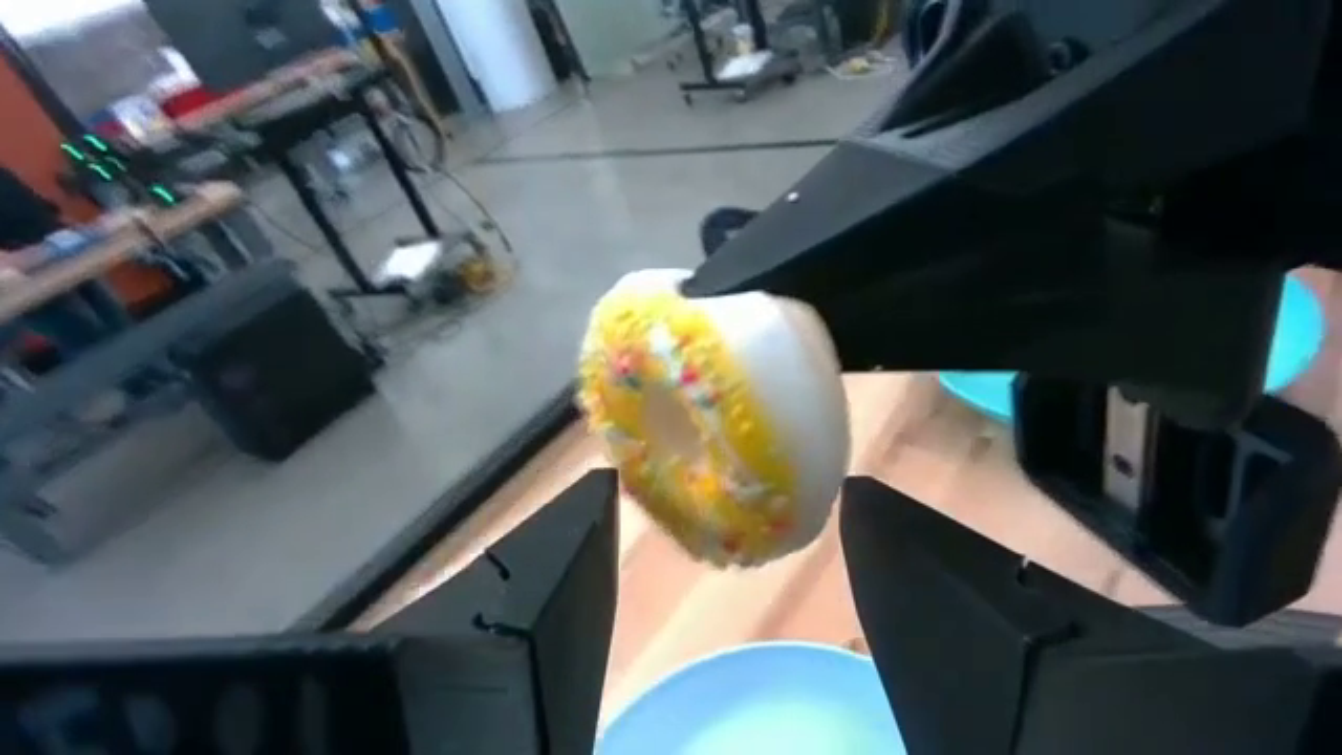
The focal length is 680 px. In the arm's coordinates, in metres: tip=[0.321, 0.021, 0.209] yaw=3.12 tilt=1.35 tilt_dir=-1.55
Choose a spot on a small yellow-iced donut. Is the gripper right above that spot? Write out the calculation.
Small yellow-iced donut: pixel (703, 420)
Going straight down, the gripper lands at: (739, 502)
Error right in the picture ≈ -0.001 m
Error up in the picture ≈ -0.010 m, ignoring height (the point only appears above the landing spot because of the viewpoint)
Picture right, in the arm's axes = (cos(yaw), sin(yaw)) = (cos(3.12), sin(3.12)) = (-1.000, 0.022)
Picture up, in the arm's axes = (-sin(yaw), cos(yaw)) = (-0.022, -1.000)
Move = error right · picture right + error up · picture up = -0.001 · (-1.000, 0.022) + (-0.010) · (-0.022, -1.000) = (0.001, 0.010) m
Target = tip + move = (0.321, 0.021) + (0.001, 0.010) = (0.322, 0.031) m
Distance to move = √(0.001² + 0.010²) = 0.010 m
Lined up (within 0.02 m)? 0.010 < 0.02, so yes
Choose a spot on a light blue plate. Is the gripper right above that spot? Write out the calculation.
Light blue plate: pixel (732, 703)
Going straight down, the gripper lands at: (739, 502)
Error right in the picture ≈ -0.032 m
Error up in the picture ≈ 0.092 m, ignoring height (the point only appears below the landing spot because of the viewpoint)
Picture right, in the arm's axes = (cos(yaw), sin(yaw)) = (cos(3.12), sin(3.12)) = (-1.000, 0.022)
Picture up, in the arm's axes = (-sin(yaw), cos(yaw)) = (-0.022, -1.000)
Move = error right · picture right + error up · picture up = -0.032 · (-1.000, 0.022) + 0.092 · (-0.022, -1.000) = (0.030, -0.093) m
Target = tip + move = (0.321, 0.021) + (0.030, -0.093) = (0.351, -0.072) m
Distance to move = √(0.030² + (-0.093)²) = 0.098 m
Lined up (within 0.02 m)? 0.098 ≥ 0.02, so no
